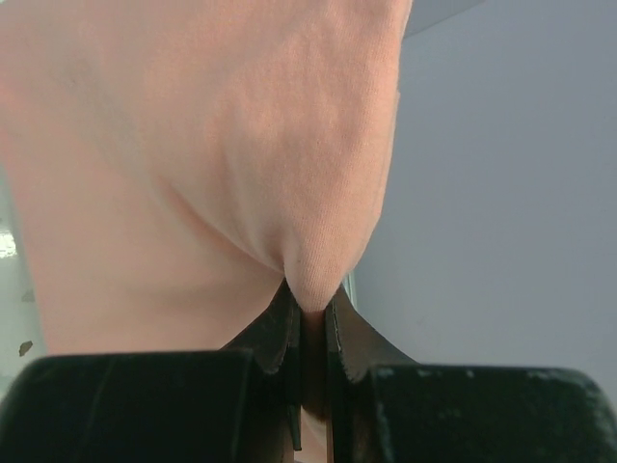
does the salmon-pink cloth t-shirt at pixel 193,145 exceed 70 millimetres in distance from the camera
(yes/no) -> yes
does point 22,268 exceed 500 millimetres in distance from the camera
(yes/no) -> no
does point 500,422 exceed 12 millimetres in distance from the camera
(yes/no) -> yes
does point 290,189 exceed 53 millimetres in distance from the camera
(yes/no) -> yes
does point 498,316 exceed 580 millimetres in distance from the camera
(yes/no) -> no
